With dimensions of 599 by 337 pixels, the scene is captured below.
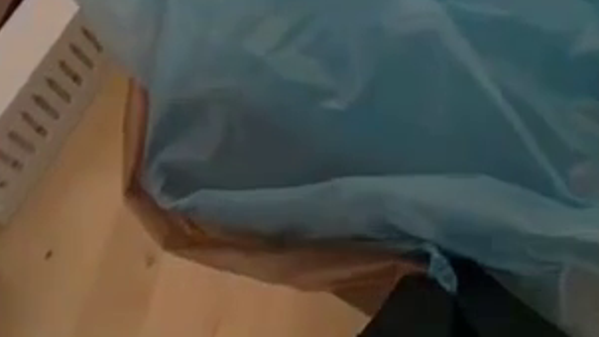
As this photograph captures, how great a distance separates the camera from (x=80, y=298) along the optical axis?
1.306 ft

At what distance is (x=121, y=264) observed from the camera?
400mm

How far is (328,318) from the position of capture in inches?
13.44

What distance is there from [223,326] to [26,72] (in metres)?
0.210

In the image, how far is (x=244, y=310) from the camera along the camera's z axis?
14.15 inches

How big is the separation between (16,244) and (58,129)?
0.080 m

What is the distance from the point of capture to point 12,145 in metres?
0.433

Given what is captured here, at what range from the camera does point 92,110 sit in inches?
18.53

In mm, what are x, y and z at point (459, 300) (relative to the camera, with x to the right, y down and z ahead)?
(22, 18, 86)

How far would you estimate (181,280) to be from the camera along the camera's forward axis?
0.382 metres

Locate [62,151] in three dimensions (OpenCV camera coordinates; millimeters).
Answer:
(-159, -11, 460)

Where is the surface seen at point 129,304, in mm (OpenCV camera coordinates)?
(-96, 79, 385)

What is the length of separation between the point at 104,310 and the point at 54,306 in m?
0.034

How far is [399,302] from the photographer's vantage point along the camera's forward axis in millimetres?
86

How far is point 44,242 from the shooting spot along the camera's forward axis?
0.427 meters
